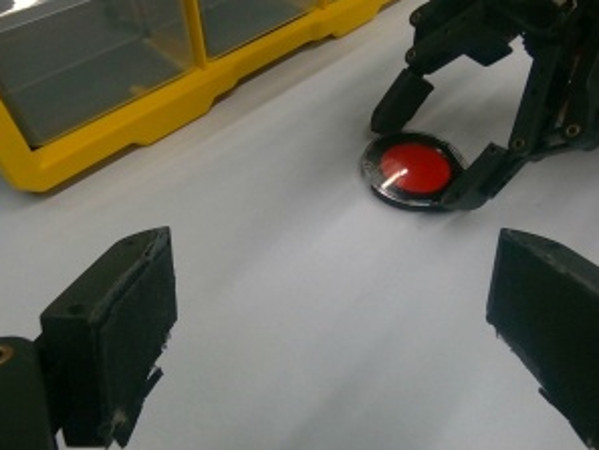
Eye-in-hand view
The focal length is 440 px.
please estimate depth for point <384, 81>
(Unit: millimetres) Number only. 331
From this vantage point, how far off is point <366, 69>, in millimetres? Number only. 341
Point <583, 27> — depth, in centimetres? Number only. 19.1
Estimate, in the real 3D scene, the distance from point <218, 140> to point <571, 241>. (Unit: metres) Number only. 0.217
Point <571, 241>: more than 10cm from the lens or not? Yes
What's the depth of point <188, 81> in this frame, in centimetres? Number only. 28.7
